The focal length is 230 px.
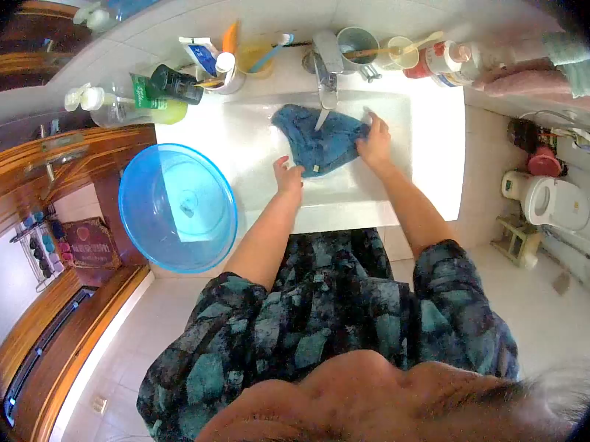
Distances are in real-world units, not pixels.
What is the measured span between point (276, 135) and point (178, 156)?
263 mm

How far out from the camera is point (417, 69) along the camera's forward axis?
34.5 centimetres

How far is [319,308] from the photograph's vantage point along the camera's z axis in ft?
0.898

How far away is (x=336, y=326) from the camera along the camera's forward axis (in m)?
0.238

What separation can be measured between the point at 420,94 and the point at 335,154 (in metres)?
0.289

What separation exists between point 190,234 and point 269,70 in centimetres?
45.6

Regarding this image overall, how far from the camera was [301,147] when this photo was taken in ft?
1.991

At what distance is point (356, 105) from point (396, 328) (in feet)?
1.750

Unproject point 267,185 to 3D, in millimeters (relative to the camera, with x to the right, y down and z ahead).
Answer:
(-73, -94, 595)

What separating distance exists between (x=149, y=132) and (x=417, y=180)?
2.289ft

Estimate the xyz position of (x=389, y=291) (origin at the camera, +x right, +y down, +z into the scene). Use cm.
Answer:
(11.5, 8.6, 25.1)

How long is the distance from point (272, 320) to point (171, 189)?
46.3 centimetres

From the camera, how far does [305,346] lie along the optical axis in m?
0.208

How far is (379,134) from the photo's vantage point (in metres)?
0.464

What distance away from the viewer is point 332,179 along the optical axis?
620mm

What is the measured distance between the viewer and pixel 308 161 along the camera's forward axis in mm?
621

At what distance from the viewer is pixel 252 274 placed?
37.2cm

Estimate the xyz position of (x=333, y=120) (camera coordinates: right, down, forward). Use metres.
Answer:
(0.105, -0.270, 0.564)
